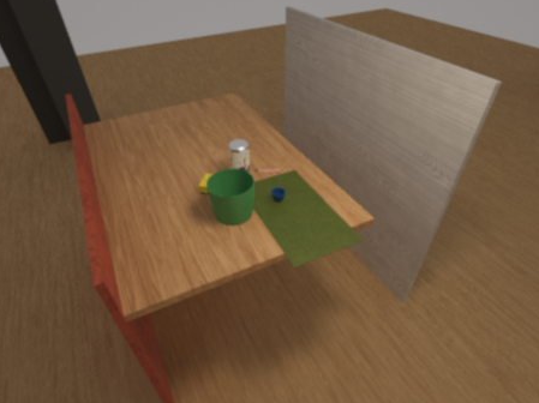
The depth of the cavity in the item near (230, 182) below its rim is 11.0 cm.
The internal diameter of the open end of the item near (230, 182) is 13.4 cm.
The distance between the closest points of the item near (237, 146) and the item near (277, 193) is 13.8 cm.
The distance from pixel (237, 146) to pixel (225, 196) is 16.9 cm.
